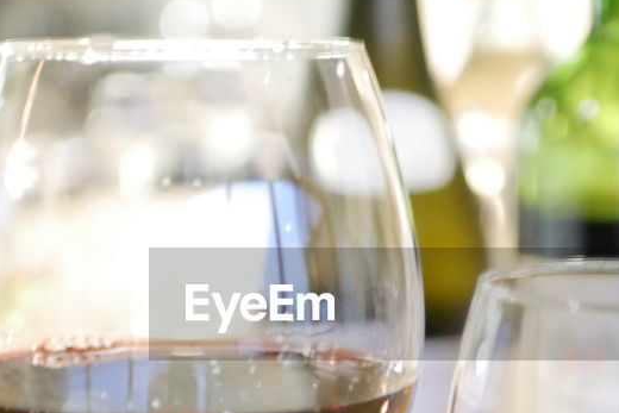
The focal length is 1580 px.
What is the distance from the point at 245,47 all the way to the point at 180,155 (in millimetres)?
42

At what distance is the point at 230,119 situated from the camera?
464mm

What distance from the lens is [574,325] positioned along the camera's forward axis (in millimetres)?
423

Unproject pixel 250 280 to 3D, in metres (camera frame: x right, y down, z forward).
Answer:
(-0.02, 0.02, 0.45)

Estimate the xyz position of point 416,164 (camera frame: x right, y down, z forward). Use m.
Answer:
(0.06, -0.02, 0.82)

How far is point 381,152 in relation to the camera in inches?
19.1

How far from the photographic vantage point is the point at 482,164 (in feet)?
3.16

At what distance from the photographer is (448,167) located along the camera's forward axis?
2.77 ft

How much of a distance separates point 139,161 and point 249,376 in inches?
2.9

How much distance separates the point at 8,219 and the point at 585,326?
18 cm

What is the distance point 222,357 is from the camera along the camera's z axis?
454mm

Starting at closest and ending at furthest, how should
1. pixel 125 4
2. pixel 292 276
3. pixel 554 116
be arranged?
pixel 292 276, pixel 554 116, pixel 125 4

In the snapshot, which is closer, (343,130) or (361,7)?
(343,130)

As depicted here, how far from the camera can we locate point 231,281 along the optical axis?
1.47ft

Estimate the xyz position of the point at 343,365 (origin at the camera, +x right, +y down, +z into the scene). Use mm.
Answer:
(10, 47, 461)

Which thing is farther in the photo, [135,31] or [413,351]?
[135,31]

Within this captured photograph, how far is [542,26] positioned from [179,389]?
0.53 meters

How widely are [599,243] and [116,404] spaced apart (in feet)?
1.09

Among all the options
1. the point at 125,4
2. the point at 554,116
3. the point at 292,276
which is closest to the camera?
the point at 292,276

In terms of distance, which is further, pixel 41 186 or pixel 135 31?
pixel 135 31

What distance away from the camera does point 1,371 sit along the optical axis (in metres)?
0.47

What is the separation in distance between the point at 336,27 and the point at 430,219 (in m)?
0.11

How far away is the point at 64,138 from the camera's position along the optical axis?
0.48m
